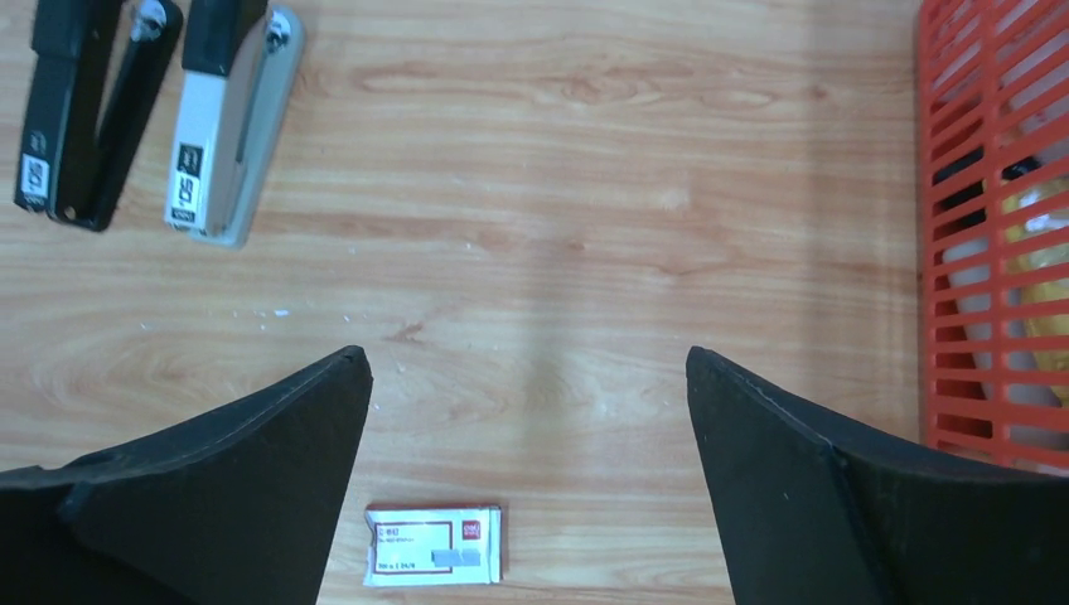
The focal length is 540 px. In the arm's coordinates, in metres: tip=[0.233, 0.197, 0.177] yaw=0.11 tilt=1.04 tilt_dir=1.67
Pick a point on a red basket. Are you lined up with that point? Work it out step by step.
Red basket: at (992, 43)
Where the gripper would land if lowered vertically: (520, 376)
Error right in the picture ≈ 0.239 m
Error up in the picture ≈ 0.163 m
Picture right, in the arm's axes = (cos(yaw), sin(yaw)) = (cos(0.11), sin(0.11)) = (0.994, 0.110)
Picture up, in the arm's axes = (-sin(yaw), cos(yaw)) = (-0.110, 0.994)
Move = error right * picture right + error up * picture up = 0.239 * (0.994, 0.110) + 0.163 * (-0.110, 0.994) = (0.220, 0.188) m
Goal = tip + move = (0.233, 0.197) + (0.220, 0.188) = (0.453, 0.385) m
Distance to move = sqrt(0.220^2 + 0.188^2) = 0.289 m
Lined up (within 0.02 m)? 0.289 >= 0.02, so no
